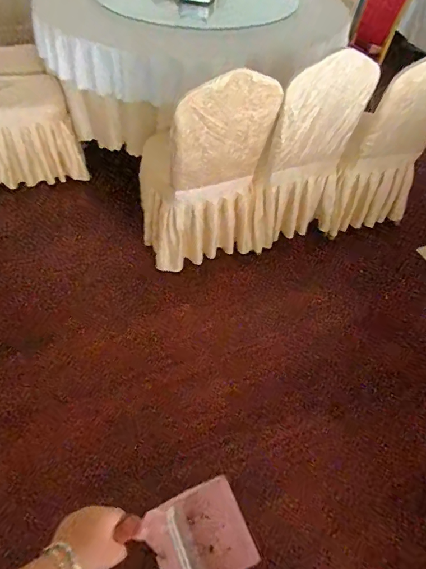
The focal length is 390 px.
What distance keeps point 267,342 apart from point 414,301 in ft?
2.786

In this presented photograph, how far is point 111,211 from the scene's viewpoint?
2519 millimetres

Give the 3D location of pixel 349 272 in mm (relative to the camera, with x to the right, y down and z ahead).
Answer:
(805, -68, 2308)

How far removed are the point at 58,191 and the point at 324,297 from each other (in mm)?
1761

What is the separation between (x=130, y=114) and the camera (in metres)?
2.044

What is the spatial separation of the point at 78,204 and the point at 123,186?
357mm

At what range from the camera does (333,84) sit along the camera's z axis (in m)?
1.521

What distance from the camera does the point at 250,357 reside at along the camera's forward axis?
217.8 centimetres

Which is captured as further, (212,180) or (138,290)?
(138,290)

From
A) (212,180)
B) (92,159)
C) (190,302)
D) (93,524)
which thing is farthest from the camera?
(92,159)

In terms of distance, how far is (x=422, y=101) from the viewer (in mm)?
1719

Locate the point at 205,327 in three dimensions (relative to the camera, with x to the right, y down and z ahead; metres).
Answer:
(-0.042, 0.237, 2.163)

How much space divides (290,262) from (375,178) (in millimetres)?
628

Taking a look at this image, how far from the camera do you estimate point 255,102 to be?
4.727 ft

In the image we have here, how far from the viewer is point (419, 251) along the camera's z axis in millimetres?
2204

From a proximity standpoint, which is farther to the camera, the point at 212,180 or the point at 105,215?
the point at 105,215

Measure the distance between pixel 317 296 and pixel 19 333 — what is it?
1.863 metres

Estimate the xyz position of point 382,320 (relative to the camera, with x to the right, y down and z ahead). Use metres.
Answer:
(0.963, 0.205, 2.224)

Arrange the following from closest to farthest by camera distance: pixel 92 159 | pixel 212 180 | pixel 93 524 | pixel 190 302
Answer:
1. pixel 93 524
2. pixel 212 180
3. pixel 190 302
4. pixel 92 159

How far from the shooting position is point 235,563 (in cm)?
111.6

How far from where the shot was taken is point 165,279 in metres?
2.118

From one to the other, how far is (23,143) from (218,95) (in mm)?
1331

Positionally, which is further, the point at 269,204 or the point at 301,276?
the point at 301,276
